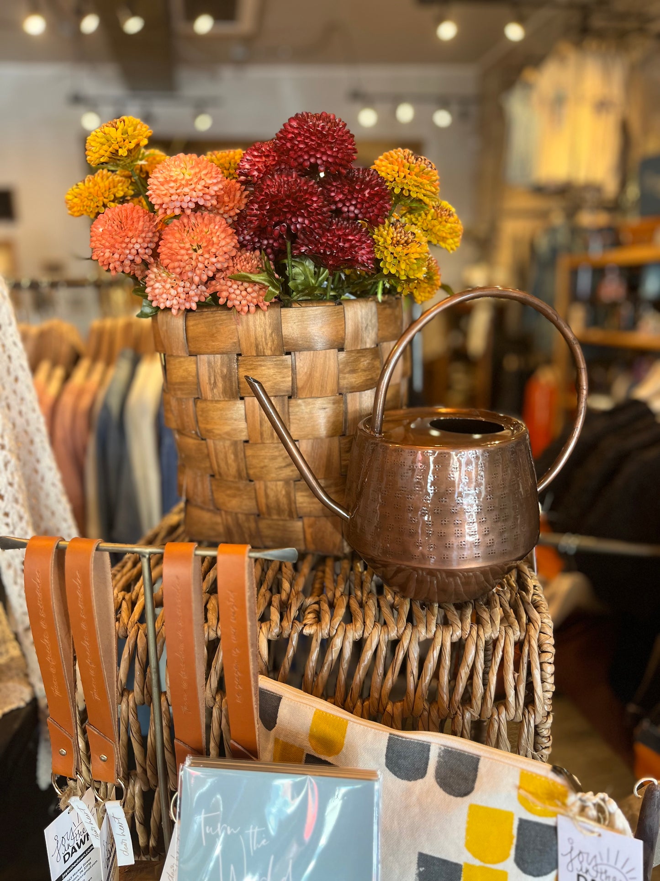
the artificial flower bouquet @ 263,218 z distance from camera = 72.4 cm
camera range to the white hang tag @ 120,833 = 70.3 cm
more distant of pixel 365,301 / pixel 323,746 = pixel 365,301
